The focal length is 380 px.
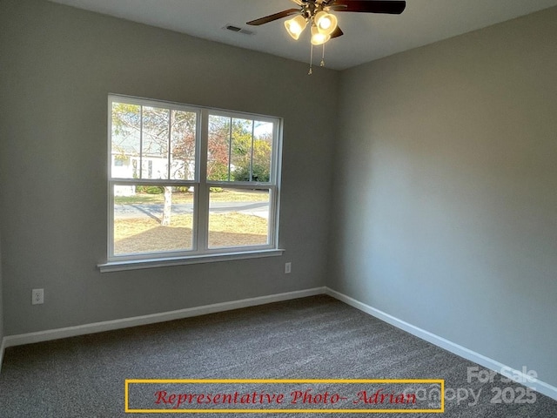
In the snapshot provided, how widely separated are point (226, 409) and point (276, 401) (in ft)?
1.00

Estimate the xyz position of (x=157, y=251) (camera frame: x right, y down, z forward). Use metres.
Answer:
(-1.10, 0.39, 3.44)

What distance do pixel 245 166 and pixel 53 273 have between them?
6.29 feet

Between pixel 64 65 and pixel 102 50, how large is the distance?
30 cm

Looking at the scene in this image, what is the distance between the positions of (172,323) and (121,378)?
0.93m

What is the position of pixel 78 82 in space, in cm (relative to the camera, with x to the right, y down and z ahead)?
(-153, -97, 289)

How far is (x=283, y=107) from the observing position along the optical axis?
12.7 feet

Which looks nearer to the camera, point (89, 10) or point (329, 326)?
point (89, 10)

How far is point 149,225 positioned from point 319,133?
2050 millimetres

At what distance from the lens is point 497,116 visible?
2.78 m

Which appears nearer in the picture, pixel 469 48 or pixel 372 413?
pixel 372 413

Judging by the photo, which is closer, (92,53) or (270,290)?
(92,53)

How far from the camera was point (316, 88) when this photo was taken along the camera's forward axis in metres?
4.07

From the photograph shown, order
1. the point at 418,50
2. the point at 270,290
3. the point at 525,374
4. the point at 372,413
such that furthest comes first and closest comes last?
the point at 270,290 → the point at 418,50 → the point at 525,374 → the point at 372,413

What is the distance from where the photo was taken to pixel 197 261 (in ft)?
11.6

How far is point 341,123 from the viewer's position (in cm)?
418

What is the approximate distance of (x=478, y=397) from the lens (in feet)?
8.03

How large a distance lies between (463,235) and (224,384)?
7.02 feet

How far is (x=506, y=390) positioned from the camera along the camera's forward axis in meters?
2.55

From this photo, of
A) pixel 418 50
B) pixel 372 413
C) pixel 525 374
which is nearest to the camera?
pixel 372 413

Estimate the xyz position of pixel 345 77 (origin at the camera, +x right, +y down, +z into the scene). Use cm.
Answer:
(74, -144, 411)

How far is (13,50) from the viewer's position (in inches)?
104

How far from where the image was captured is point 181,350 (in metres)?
2.89
